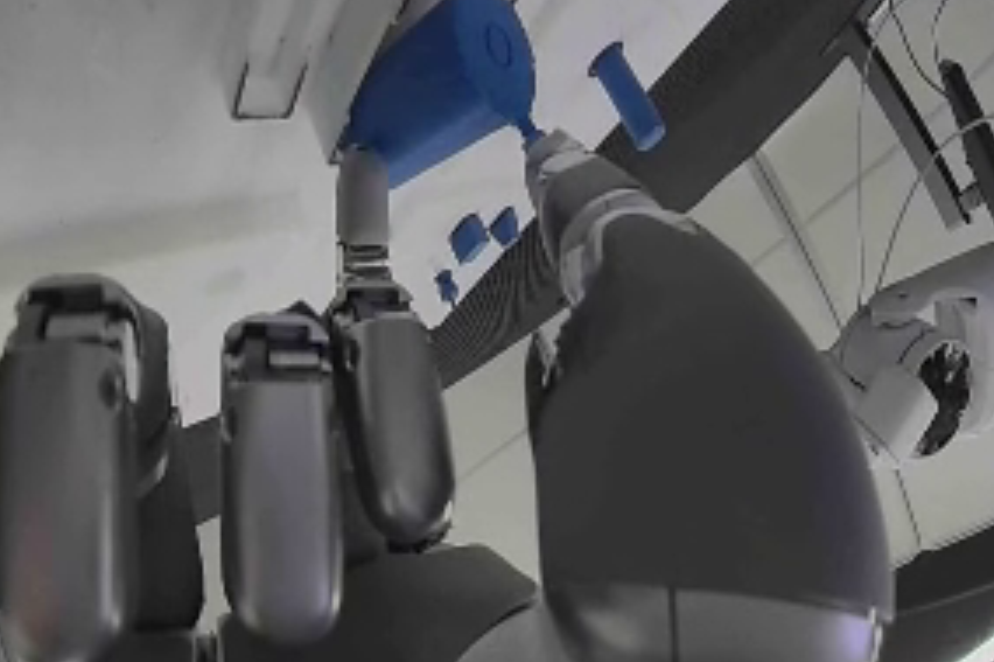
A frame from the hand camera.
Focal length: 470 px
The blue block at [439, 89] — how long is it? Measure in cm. It measures roughly 5.4 centimeters.
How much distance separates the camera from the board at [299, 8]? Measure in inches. Maybe 4.1 inches.
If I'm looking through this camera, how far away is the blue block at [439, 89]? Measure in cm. Around 11.9 centimeters.
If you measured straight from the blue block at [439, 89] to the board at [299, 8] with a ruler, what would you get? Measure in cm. The distance is about 4.0 centimeters.
